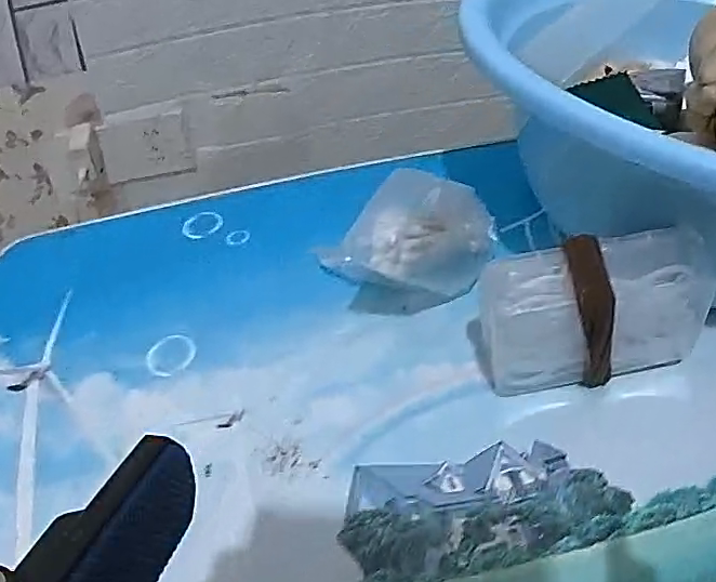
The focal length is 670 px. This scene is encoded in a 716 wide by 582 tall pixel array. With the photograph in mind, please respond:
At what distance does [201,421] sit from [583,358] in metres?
0.141

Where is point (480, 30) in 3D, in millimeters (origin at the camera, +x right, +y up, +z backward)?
(46, 102, -244)

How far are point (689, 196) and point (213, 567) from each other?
199 mm

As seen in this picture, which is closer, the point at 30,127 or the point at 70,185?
the point at 30,127

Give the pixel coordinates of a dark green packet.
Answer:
[611, 95]

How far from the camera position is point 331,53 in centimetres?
76.0

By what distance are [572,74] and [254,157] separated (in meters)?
0.631

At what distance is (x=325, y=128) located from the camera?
833 millimetres

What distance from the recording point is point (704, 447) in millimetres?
211

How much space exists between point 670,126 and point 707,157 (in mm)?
75

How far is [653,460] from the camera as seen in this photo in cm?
21.1

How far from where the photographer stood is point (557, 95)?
0.658 feet

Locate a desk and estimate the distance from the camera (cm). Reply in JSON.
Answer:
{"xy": [270, 392], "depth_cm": 25.0}

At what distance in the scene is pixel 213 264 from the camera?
0.304m

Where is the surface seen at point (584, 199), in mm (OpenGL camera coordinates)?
(88, 35, -246)

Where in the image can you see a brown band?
[592, 308]

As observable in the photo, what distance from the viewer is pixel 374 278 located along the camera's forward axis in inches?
10.41

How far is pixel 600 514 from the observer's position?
0.200 metres

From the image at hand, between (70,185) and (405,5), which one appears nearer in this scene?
(405,5)

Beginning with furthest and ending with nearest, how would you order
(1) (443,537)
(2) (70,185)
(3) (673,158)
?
1. (2) (70,185)
2. (1) (443,537)
3. (3) (673,158)
